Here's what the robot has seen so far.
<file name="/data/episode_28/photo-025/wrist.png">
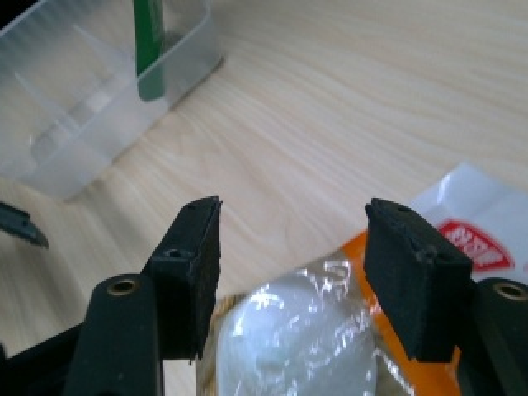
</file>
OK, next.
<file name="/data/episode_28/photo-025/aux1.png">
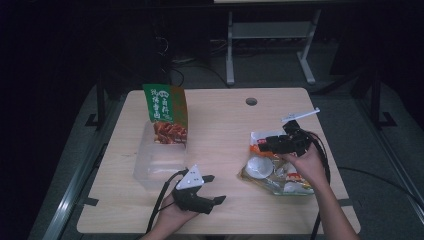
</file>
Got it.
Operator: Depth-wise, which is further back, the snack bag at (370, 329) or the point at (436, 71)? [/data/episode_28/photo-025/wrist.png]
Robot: The point at (436, 71)
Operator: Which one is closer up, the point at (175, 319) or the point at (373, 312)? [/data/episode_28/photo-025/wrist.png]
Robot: The point at (175, 319)
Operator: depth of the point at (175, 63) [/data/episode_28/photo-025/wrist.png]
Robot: 31.4 cm
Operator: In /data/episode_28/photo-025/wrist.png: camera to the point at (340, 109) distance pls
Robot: 28.1 cm
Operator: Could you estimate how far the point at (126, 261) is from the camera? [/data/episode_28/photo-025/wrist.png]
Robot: 27.2 cm
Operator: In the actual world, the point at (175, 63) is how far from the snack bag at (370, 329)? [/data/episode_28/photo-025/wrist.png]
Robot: 26.4 cm
